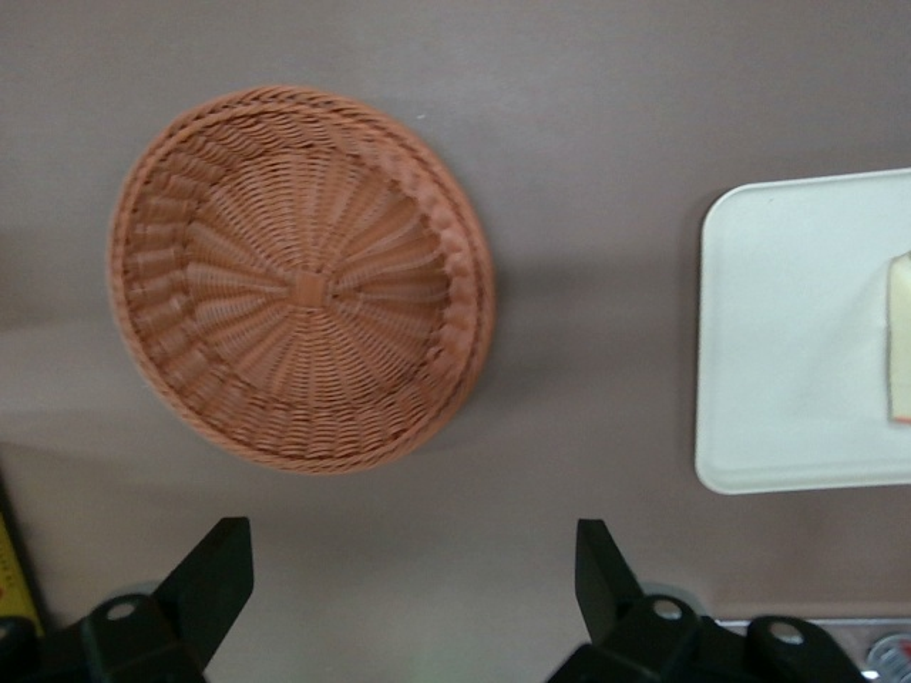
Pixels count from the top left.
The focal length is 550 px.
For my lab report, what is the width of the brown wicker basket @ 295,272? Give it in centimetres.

28.8 centimetres.

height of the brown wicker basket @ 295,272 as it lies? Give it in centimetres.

6.0 centimetres.

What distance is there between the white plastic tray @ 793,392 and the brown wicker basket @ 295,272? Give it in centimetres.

43.0 centimetres.

